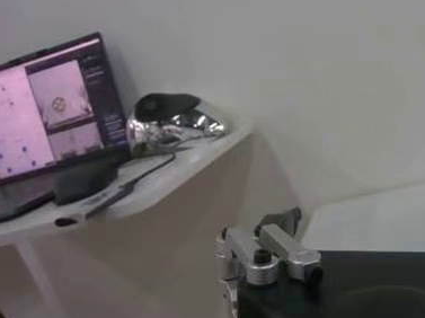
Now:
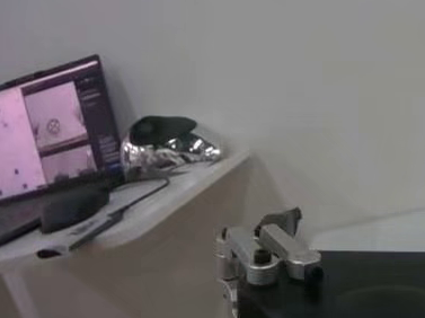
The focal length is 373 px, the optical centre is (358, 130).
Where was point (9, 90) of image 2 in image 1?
[12, 69]
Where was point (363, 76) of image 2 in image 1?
[364, 51]
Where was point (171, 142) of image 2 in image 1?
[176, 119]
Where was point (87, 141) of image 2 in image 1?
[92, 119]
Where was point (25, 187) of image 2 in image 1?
[34, 164]
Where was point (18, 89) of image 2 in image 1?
[22, 68]
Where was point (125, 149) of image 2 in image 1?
[131, 126]
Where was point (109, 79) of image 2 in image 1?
[112, 56]
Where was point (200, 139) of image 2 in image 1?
[203, 115]
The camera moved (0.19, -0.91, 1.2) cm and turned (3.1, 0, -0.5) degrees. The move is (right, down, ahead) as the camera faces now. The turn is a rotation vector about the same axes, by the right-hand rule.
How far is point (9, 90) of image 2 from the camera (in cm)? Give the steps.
Same point in image 1: (12, 69)
Lens distortion: too large to triangulate
Depth by eye ≈ 77.2 cm
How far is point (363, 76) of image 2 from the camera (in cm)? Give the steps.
Same point in image 1: (364, 51)
Lens distortion: small
Without the rotation = (364, 51) rotated by (-3.1, 0, 0.5) degrees = (365, 72)
Parallax in y = 72 - 76 = -4 px, too small to triangulate
Depth by eye ≈ 67.7 cm
